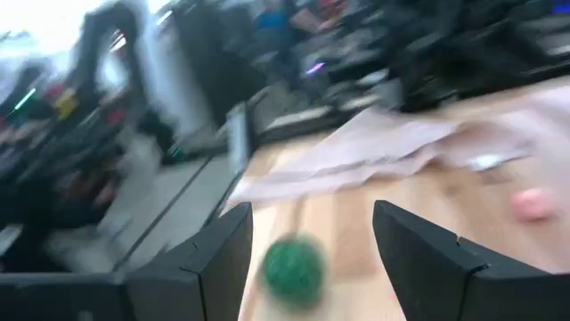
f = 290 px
Please report the distance between the lens and pixel (254,203). Use a full sentence.
=> Relative to the camera, pixel (254,203) sits at a depth of 45.8cm.
Between pixel (216,284) and pixel (366,118), what's the distance? Use a full sentence.
=> The distance from pixel (216,284) to pixel (366,118) is 54.9cm.
camera to pixel (476,124) distance pls
Use a full sentence.
=> The depth of pixel (476,124) is 41.7cm.
In the actual world, pixel (228,39) is how far from pixel (370,231)? Use a full sentence.
=> A straight line from pixel (228,39) to pixel (370,231) would be 46.6cm long.
Need to know if pixel (228,39) is further from the camera than pixel (216,284). Write 1 for yes and 0 for no.
=> 1
Am I right that pixel (225,292) is closer to the camera than pixel (370,231), or not? Write 1 for yes and 0 for no.
=> 1
How far is pixel (476,124) located from pixel (254,203)? Use a full sentence.
=> distance from pixel (476,124) to pixel (254,203) is roughly 35.2cm
